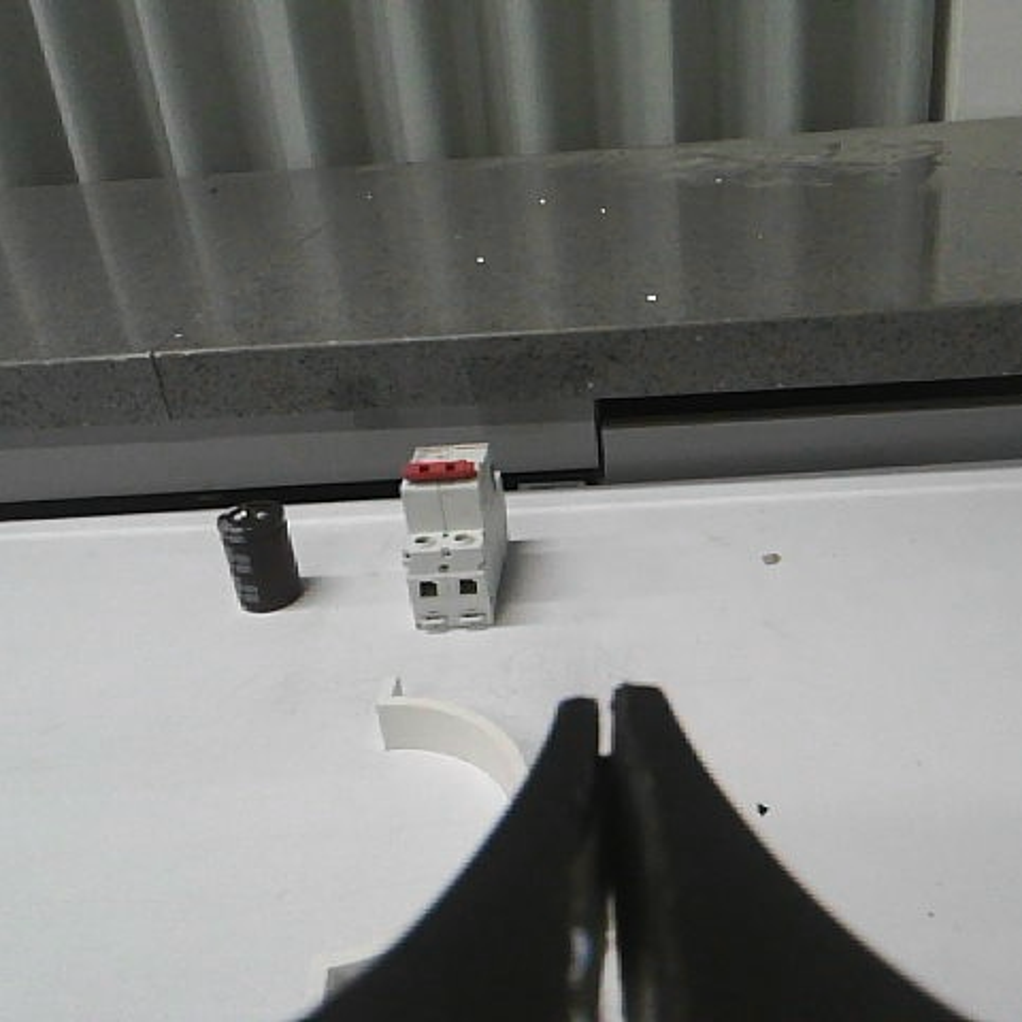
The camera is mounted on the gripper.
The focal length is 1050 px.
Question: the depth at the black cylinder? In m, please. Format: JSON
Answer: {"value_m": 0.484}

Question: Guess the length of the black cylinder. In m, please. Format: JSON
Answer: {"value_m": 0.052}

